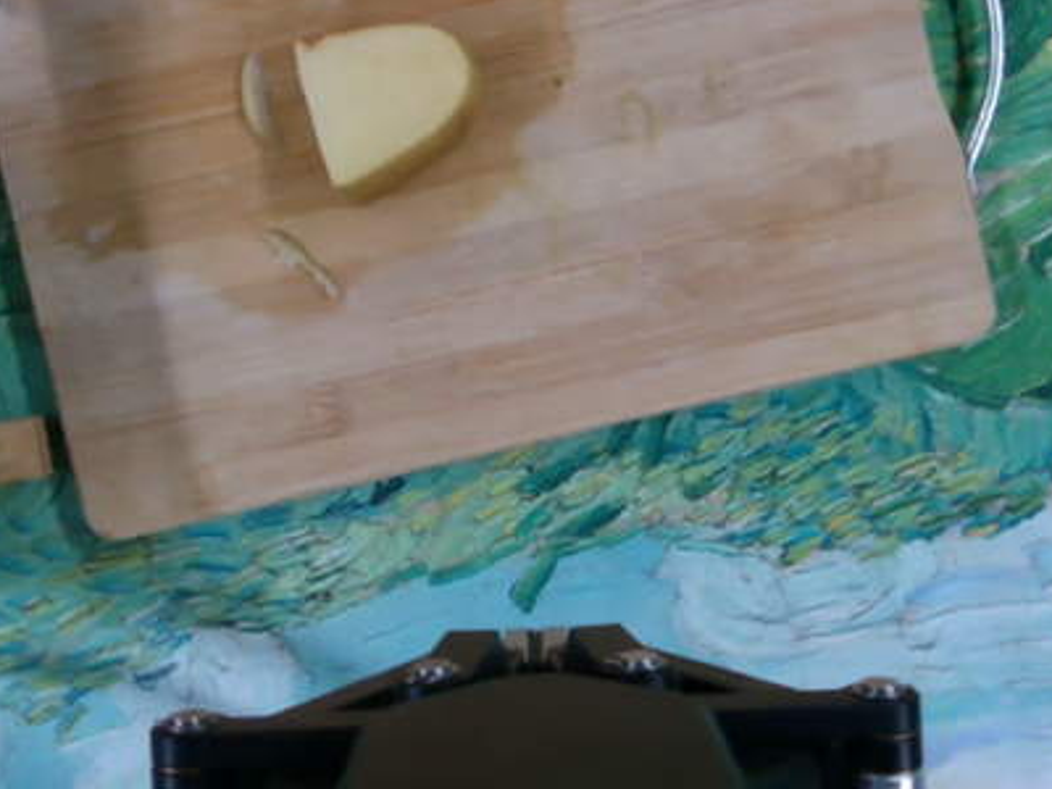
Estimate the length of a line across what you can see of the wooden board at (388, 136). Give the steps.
Physical size ≈ 32.6 cm
Edge pixels: (18, 220), (918, 18)
Size in the image = √((918 - 18)² + (220 - 18)²) = 922 px
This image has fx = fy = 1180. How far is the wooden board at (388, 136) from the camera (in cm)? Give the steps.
Depth = focal length · physical size / size in the image = 1180 · 32.6 / 922 = 41.7 cm
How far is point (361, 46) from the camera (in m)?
0.396
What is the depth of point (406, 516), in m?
0.440
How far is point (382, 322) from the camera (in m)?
0.423
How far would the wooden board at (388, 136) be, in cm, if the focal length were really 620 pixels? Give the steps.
Depth = focal length · physical size / size in the image = 620 · 32.6 / 922 = 21.9 cm
